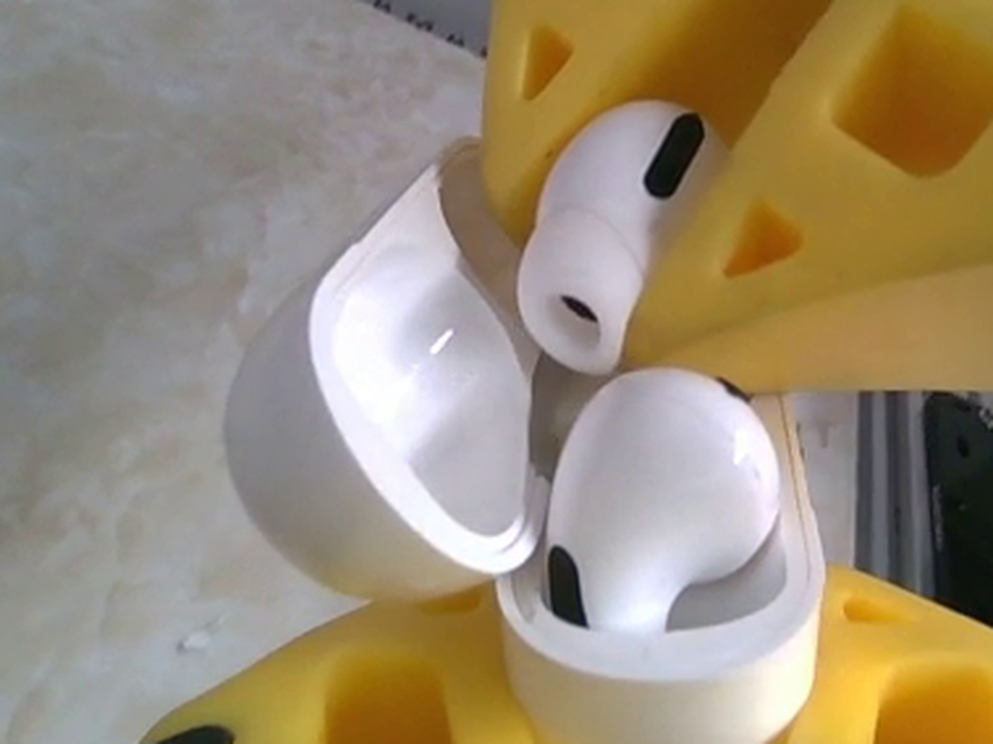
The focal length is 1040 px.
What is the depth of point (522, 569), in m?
0.066
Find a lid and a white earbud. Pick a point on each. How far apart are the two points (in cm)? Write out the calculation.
Lid: pixel (375, 433), depth: about 5.8 cm
White earbud: pixel (666, 475), depth: about 6.5 cm
Gap in the image plane: about 1.7 cm
Depth gap = 6.5 - 5.8 = 0.7 cm
Straight-line distance = sqrt(gap in the image plane^2 + depth gap^2) = sqrt(1.7^2 + 0.7^2) = 1.8 cm
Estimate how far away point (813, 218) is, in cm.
7.2
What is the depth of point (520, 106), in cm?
8.8
